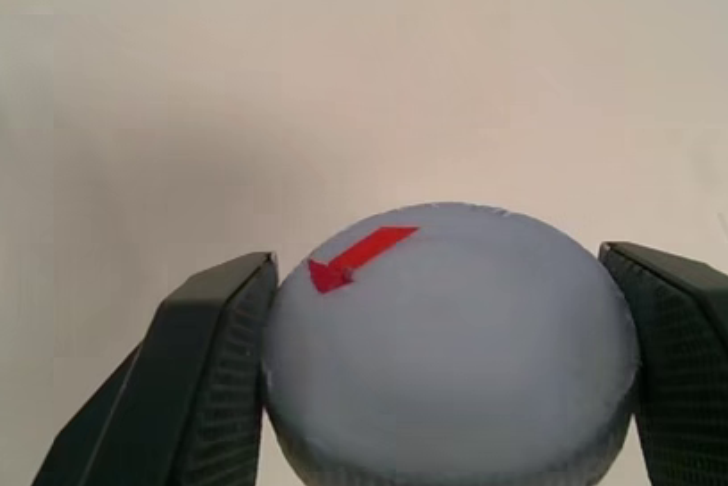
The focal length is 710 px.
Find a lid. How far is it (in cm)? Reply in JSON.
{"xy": [448, 365], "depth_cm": 7.9}
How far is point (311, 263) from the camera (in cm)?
9.6
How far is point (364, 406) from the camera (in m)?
0.08
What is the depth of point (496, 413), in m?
0.07
